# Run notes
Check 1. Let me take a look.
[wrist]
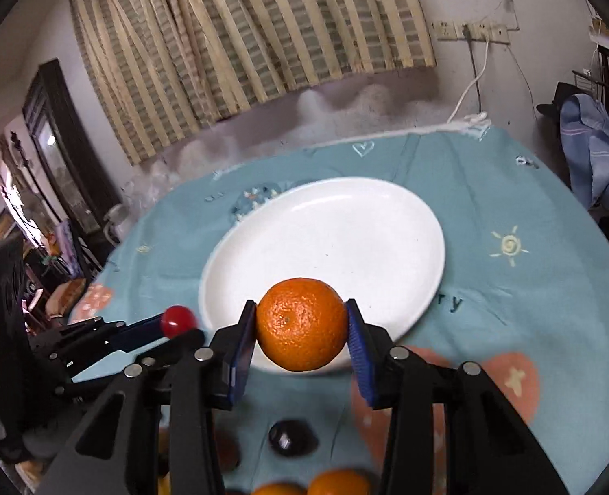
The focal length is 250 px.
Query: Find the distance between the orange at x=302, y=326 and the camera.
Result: Close to 9.7 cm.
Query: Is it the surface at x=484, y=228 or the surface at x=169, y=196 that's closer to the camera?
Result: The surface at x=484, y=228 is nearer.
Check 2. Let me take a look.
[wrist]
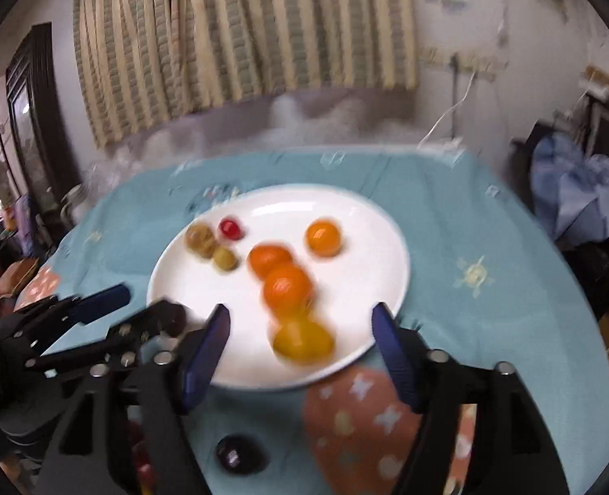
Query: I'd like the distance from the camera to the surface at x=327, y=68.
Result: 69.2 cm, roughly.
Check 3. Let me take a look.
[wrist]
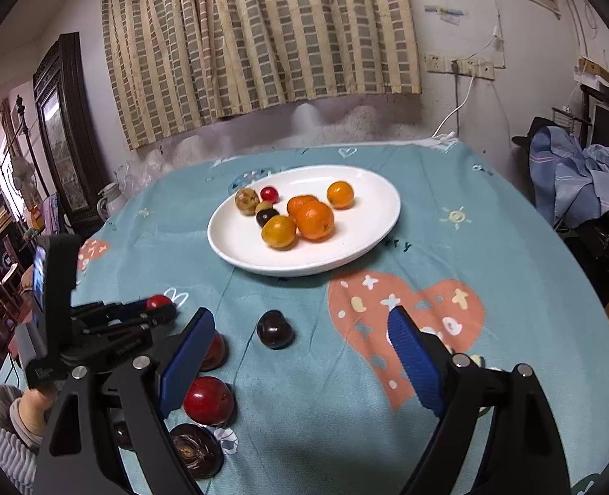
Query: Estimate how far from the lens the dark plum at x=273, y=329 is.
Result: It's about 19.5 cm away.
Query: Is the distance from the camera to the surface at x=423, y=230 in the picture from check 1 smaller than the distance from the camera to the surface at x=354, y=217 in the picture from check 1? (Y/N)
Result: Y.
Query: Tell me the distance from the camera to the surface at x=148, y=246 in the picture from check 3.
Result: About 37.1 cm.
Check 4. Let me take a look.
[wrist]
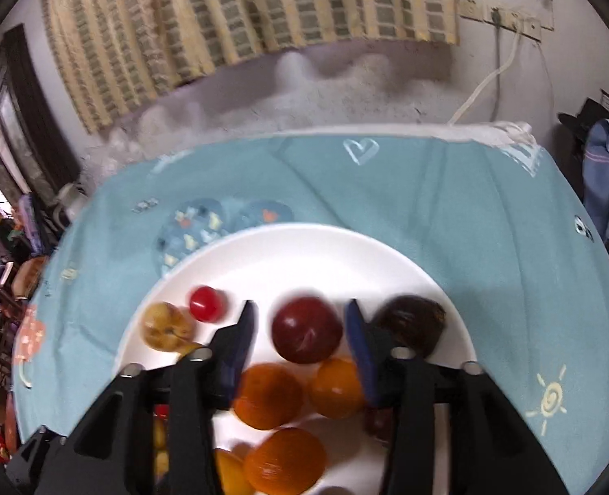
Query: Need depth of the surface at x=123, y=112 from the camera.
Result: That's 69.5 cm.
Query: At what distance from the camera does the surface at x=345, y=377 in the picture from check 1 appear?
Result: It's 17.5 cm away.
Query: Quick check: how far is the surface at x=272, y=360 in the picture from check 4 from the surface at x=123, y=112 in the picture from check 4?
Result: About 107.7 cm.
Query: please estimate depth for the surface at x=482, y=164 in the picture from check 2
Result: It's roughly 36.8 cm from the lens.
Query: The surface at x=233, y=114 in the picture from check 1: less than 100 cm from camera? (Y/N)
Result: Y.
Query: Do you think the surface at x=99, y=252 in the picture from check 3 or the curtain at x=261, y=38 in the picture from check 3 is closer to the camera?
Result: The surface at x=99, y=252 in the picture from check 3.
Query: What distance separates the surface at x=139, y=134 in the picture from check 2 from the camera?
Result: About 92.0 cm from the camera.
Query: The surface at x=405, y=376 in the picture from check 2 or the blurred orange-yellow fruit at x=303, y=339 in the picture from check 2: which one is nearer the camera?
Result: Pretty sure it's the surface at x=405, y=376 in the picture from check 2.
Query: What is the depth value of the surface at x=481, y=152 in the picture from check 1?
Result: The depth is 29.6 cm.
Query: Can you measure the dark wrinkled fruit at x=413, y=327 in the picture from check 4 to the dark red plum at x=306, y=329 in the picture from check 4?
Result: Roughly 5.9 cm in a straight line.
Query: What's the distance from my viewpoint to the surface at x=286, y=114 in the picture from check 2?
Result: Roughly 87.0 cm.
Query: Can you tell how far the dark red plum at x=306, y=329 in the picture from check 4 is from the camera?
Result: It's about 12.9 cm away.
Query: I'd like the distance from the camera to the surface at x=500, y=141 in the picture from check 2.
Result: Depth: 77.5 cm.
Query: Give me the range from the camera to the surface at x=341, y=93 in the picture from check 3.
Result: 83.3 cm from the camera.
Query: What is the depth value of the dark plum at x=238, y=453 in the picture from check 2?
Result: Depth: 11.4 cm.
